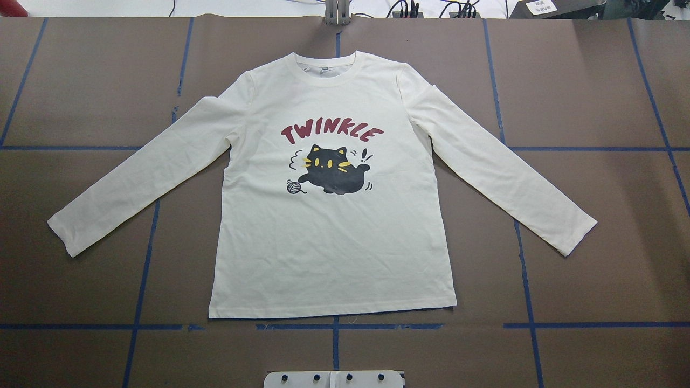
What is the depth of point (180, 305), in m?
0.77
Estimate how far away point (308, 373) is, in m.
0.71
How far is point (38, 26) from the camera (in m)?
1.02
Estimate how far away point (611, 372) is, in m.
0.73
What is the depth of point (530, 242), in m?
0.82
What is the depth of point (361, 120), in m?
0.92
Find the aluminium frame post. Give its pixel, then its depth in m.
(337, 12), 0.993 m
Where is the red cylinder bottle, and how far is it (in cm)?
(8, 8), 111.0 cm
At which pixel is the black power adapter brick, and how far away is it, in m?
(578, 9), 1.123 m
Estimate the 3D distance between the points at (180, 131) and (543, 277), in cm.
88.3
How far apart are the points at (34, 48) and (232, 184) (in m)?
0.68
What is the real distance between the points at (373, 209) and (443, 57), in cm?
46.8
